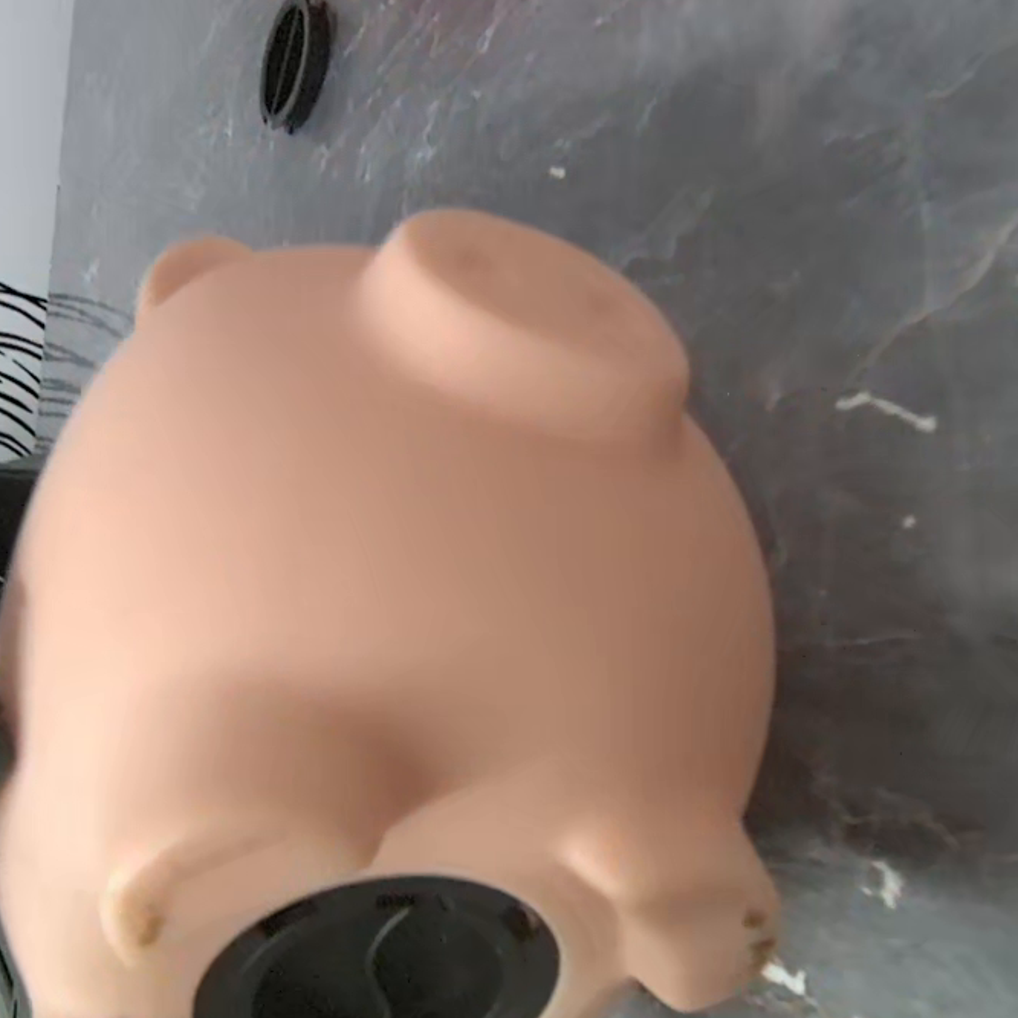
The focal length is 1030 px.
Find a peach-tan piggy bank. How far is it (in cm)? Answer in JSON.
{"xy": [381, 659], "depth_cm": 9.9}
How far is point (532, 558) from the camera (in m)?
0.103
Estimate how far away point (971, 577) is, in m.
0.125
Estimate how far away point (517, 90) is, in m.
0.212
